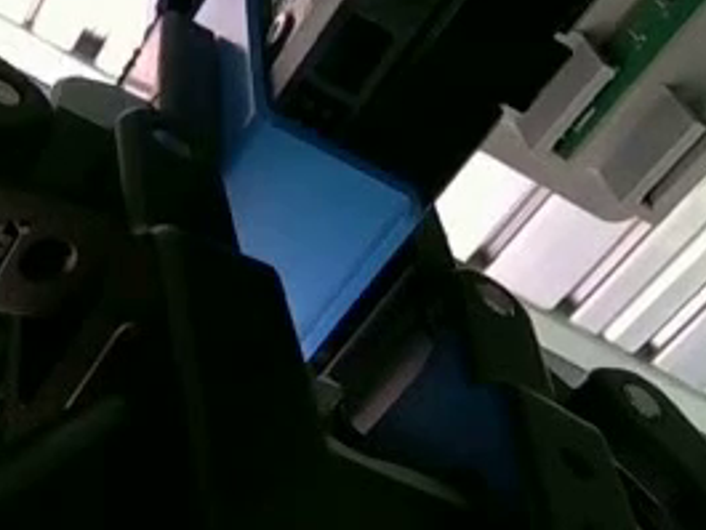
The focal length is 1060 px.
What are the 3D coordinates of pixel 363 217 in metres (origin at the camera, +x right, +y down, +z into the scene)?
(0.001, -0.006, 0.129)

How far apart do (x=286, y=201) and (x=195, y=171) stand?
0.018 metres

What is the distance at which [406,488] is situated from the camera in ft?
0.295

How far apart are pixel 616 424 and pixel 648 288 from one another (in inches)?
11.54

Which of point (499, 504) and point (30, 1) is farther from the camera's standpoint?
point (30, 1)

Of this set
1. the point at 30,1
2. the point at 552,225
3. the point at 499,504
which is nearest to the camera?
the point at 499,504

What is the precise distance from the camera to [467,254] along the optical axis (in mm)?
388

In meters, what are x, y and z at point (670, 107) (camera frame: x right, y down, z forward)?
(0.098, -0.050, 0.346)

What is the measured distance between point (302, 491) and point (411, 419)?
4.1 cm

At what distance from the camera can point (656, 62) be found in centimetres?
34.5

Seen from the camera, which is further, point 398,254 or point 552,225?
point 552,225

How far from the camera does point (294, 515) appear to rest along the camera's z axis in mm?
74

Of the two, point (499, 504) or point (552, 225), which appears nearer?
point (499, 504)

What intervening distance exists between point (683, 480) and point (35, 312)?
69 millimetres

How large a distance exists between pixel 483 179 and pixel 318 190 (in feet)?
0.821

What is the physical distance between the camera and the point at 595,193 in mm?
371

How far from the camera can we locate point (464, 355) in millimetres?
114

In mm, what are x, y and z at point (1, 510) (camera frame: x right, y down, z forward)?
(-23, 16, 68)

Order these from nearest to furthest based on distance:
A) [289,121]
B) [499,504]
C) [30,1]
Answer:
[499,504], [289,121], [30,1]

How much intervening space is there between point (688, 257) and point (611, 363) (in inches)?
2.07

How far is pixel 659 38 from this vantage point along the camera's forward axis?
0.317 m

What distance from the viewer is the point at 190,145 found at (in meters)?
0.117

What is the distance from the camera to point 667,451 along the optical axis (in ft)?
0.389
